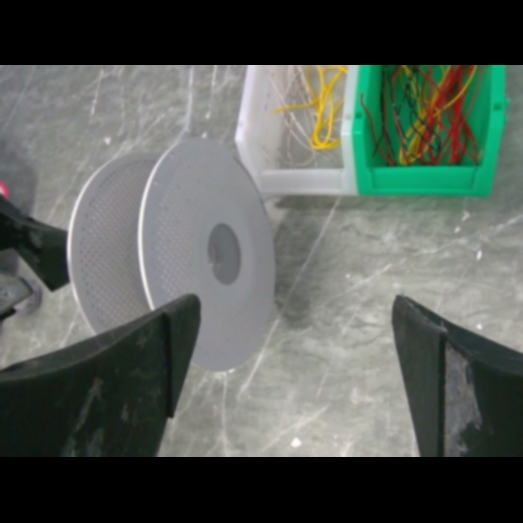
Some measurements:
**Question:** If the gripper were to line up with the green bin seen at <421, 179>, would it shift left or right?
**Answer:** Right.

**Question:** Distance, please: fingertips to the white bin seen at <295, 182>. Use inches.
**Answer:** Approximately 9.6 in.

